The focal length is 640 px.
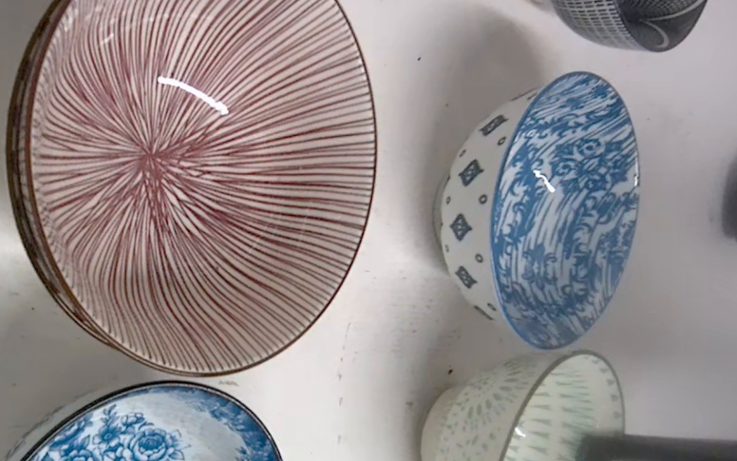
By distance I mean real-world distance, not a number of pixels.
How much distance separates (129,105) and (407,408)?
22.3 centimetres

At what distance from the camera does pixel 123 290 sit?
0.633 ft

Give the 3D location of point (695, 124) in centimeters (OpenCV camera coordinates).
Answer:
(22.0, -6.5, 55.9)

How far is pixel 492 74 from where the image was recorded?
38.3 cm

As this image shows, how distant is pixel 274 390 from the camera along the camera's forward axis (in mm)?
289

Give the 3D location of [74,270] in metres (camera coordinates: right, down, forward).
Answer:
(-0.088, 0.011, 0.179)

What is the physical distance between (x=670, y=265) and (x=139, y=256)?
0.455 m

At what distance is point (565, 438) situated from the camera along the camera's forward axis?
0.382 meters

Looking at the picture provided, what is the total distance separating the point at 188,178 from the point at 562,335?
210 mm

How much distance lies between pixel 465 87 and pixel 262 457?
220 mm

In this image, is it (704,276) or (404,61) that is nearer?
(404,61)

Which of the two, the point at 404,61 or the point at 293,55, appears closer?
the point at 293,55

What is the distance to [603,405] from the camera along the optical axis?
372mm

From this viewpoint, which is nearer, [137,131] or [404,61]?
[137,131]

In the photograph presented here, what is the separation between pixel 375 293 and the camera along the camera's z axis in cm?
33.1

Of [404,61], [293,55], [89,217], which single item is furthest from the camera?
[404,61]

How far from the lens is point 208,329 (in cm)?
20.2

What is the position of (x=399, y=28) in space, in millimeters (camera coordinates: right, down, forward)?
(10, -87, 329)

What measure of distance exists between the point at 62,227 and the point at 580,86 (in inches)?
9.70

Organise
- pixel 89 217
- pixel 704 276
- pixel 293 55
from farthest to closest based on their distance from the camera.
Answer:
pixel 704 276
pixel 293 55
pixel 89 217

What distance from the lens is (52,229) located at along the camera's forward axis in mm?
176

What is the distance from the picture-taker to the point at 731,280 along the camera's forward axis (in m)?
0.641

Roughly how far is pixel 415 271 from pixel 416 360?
1.79 inches
